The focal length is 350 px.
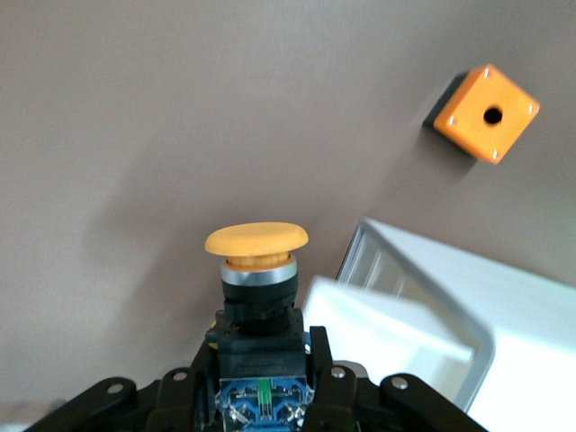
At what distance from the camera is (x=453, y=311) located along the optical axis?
0.733 feet

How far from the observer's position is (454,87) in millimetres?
415

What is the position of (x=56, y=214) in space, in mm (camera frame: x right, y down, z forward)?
(-297, -3, 439)

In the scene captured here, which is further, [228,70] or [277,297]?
[228,70]

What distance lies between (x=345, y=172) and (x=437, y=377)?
274 millimetres

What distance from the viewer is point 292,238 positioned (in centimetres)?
13.6

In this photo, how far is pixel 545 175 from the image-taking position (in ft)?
1.493

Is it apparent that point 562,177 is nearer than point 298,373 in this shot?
No

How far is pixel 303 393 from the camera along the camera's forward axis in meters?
0.133

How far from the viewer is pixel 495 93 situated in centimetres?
36.4

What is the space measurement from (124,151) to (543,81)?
0.520 meters

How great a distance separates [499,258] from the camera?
1.578 ft

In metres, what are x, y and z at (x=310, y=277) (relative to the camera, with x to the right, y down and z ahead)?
(0.027, 0.082, 0.473)

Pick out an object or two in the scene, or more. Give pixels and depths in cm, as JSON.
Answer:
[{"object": "yellow button", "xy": [256, 239], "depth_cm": 13.3}]

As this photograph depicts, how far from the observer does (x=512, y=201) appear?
461mm

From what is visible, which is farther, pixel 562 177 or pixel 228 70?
pixel 562 177

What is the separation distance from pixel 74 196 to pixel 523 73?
0.575 m

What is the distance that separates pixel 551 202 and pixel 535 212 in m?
0.025
